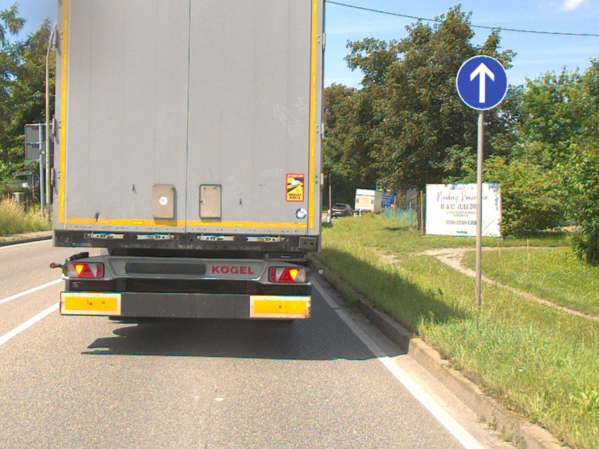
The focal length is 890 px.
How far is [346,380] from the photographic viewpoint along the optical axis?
7.92m

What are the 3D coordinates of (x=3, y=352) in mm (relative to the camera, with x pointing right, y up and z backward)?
(-2821, -1170, -8362)

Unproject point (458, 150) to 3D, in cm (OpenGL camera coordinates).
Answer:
(580, 260, -3335)

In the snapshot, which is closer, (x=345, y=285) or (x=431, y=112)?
(x=345, y=285)

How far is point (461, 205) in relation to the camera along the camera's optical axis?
32.0m

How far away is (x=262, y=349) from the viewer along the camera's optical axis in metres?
8.74

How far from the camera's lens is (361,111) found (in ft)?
143

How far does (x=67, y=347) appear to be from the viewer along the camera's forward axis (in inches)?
342

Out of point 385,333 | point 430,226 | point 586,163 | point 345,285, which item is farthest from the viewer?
point 430,226

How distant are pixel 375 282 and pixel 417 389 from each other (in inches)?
255

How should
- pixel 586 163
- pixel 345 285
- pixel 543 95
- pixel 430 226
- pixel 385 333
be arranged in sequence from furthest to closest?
pixel 543 95, pixel 430 226, pixel 586 163, pixel 345 285, pixel 385 333

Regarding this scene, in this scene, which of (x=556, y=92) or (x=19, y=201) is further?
(x=556, y=92)

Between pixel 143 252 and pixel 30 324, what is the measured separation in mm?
1647

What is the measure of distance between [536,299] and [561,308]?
1.18 m

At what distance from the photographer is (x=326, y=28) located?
8347mm

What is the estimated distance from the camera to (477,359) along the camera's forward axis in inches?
296

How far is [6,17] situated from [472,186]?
23.2 meters

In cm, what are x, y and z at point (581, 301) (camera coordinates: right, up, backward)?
(470, -122, -1546)

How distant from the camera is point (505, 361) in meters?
7.41

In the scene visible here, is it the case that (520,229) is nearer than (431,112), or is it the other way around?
(520,229)

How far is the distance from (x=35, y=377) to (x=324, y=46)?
3804 mm

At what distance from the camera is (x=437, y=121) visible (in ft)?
117

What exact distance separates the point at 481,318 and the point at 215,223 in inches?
125
